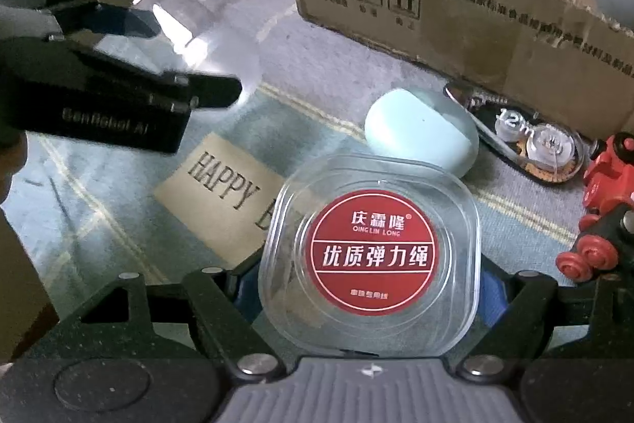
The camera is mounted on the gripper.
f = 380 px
Question: Do you know how wide the red round label at pixel x=372, y=256 is (inches)? Tell me briefly.
Answer: I'd estimate 1.6 inches.

Question: Of the two, the cardboard box at pixel x=503, y=19 and the red round label at pixel x=372, y=256, which is closest to the camera? Tell me briefly.
Answer: The red round label.

